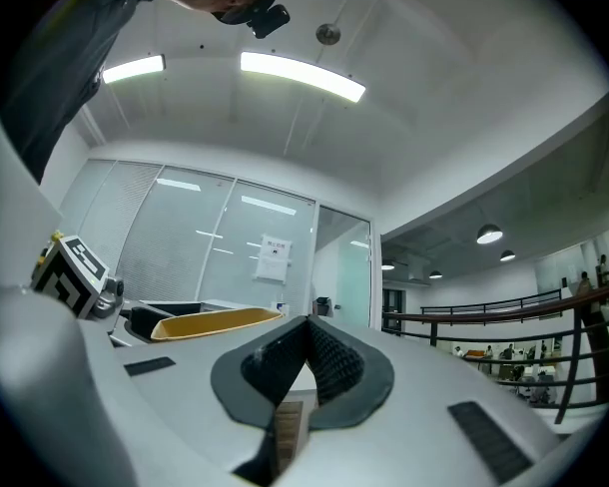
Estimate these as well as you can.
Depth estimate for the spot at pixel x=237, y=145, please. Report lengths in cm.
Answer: In this image, the depth of the spot at pixel x=237, y=145 is roughly 187.4cm.
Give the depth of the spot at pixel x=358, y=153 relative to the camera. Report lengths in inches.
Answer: Along the camera's viewing axis, the spot at pixel x=358, y=153 is 92.6in out.
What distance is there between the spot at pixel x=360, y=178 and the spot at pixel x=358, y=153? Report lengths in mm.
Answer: The actual distance between the spot at pixel x=360, y=178 and the spot at pixel x=358, y=153 is close to 472mm.
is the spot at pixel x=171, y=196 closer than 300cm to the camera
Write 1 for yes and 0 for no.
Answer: 1
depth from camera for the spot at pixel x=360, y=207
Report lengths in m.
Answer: Along the camera's viewing axis, the spot at pixel x=360, y=207 is 2.198m out.
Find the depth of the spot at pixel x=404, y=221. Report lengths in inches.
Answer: In camera coordinates, the spot at pixel x=404, y=221 has a depth of 68.6in.
